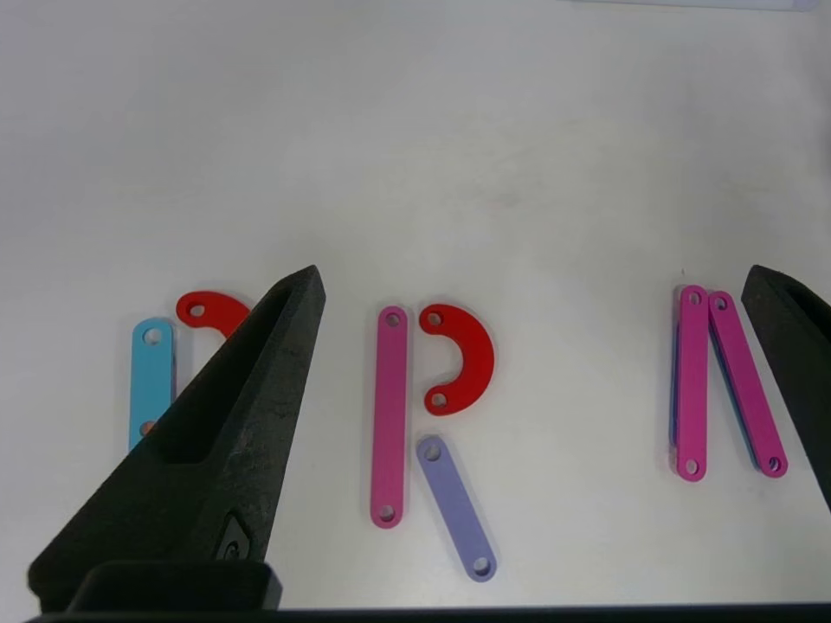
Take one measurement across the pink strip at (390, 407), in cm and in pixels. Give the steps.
Actual span ≈ 12.9 cm
Endpoints: (386, 528), (395, 307)
Span in the image = √((395 - 386)² + (528 - 307)²) = 221 px
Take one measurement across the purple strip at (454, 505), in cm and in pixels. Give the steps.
Actual span ≈ 9.0 cm
Endpoints: (425, 437), (487, 580)
Span in the image = √((487 - 425)² + (580 - 437)²) = 156 px
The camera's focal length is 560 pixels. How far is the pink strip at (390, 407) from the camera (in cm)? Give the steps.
Distance from the camera = focal length · actual span / span in the image = 560 · 12.9 / 221 = 32.7 cm
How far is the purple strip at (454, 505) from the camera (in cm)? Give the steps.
Distance from the camera = focal length · actual span / span in the image = 560 · 9.0 / 156 = 32.3 cm
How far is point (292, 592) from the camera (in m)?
0.302
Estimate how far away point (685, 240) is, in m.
0.407
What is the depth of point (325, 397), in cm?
33.0
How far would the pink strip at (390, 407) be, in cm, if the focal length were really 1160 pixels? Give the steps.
Distance from the camera = focal length · actual span / span in the image = 1160 · 12.9 / 221 = 67.7 cm
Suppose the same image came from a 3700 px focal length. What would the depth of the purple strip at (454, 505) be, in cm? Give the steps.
Distance from the camera = focal length · actual span / span in the image = 3700 · 9.0 / 156 = 213.5 cm
